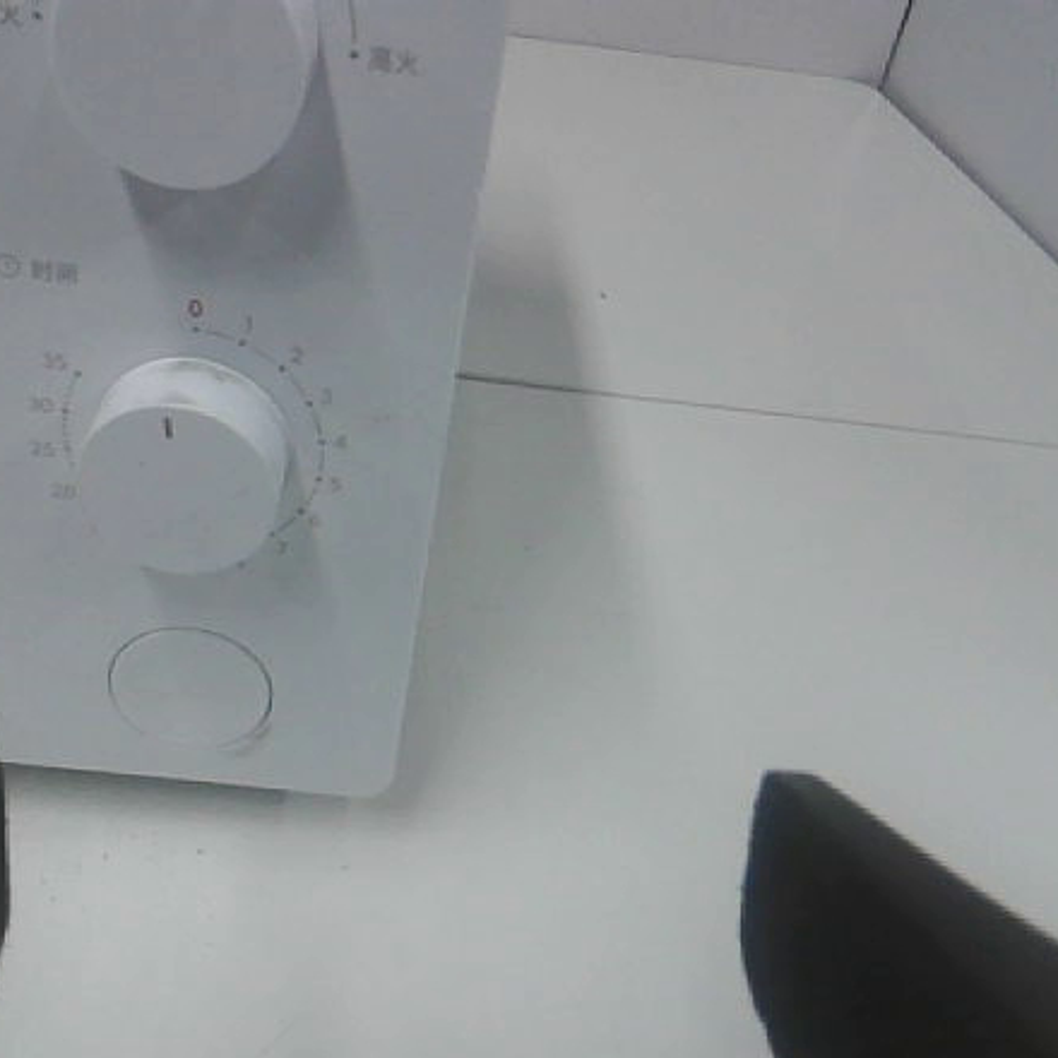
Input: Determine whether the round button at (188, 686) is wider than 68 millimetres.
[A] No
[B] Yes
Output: [A]
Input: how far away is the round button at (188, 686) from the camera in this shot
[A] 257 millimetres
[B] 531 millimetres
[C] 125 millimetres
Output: [A]
